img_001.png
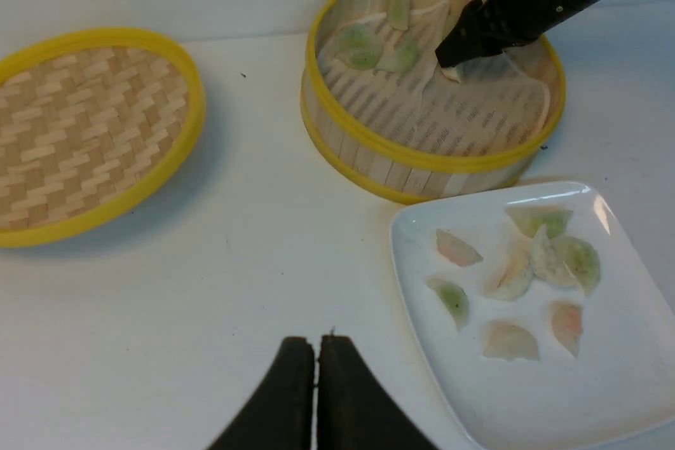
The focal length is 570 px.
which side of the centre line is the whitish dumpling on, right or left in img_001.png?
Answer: right
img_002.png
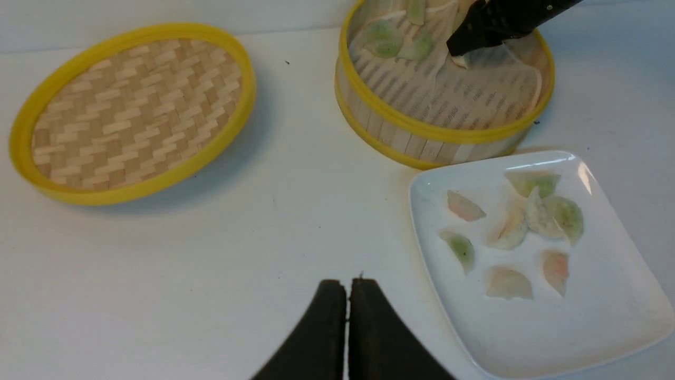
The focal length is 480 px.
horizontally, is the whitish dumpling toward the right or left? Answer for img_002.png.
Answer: right
